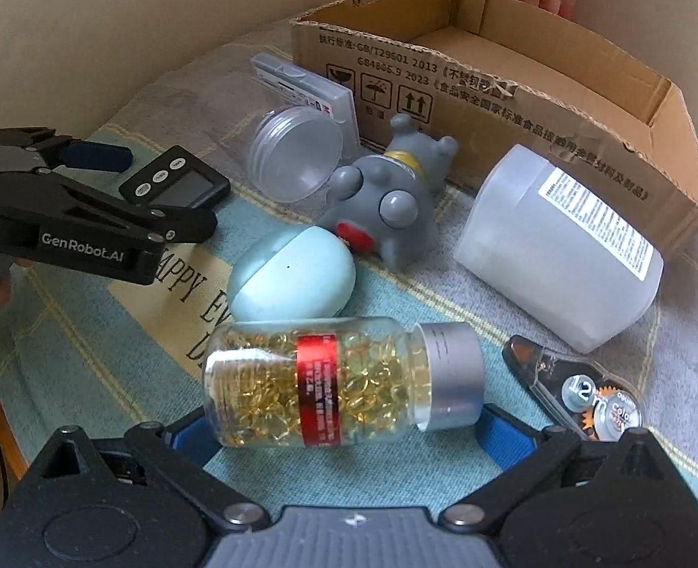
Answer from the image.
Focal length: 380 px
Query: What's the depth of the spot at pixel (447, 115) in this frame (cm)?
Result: 17.8 centimetres
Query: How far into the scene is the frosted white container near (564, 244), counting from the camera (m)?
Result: 0.126 metres
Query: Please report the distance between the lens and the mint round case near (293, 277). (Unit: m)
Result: 0.154 metres
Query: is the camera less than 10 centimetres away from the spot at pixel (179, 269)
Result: no
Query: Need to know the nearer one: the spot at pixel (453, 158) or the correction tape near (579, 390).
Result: the correction tape near (579, 390)
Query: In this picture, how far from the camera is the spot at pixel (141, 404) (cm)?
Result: 14.6 centimetres
